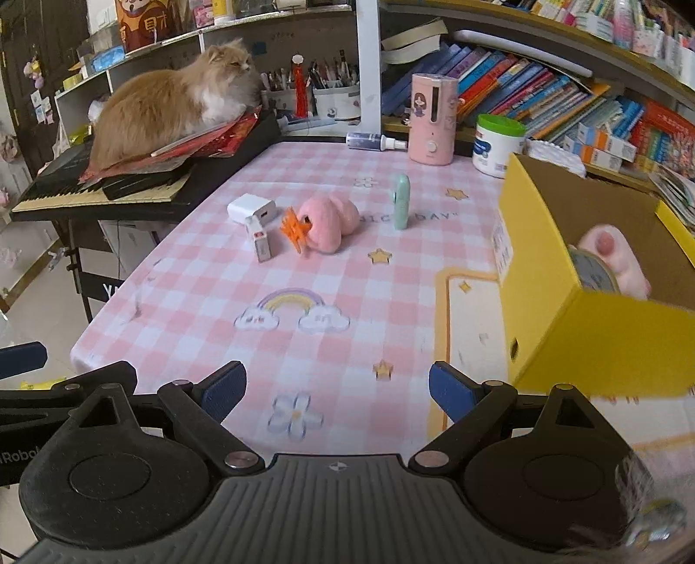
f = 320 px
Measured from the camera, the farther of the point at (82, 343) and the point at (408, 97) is the point at (408, 97).
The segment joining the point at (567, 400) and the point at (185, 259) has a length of 40.5 cm.
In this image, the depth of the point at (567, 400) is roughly 7.1 cm.
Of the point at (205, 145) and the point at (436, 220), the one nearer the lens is the point at (436, 220).
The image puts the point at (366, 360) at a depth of 26.6 cm.
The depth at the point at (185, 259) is 37.8 cm.
